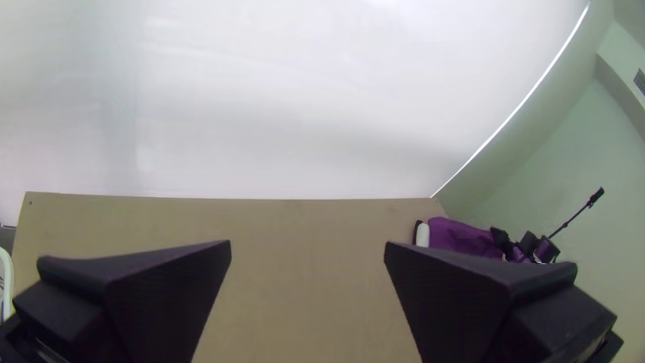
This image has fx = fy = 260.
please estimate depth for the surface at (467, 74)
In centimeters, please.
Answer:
62.3 centimeters
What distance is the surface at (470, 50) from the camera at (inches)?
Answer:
21.8 inches
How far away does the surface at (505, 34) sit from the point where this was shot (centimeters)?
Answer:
53.3 centimeters
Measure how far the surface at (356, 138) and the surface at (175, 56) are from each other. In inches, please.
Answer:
18.9 inches
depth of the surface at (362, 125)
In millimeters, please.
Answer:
649 millimeters
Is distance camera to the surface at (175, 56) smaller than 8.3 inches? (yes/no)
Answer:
no
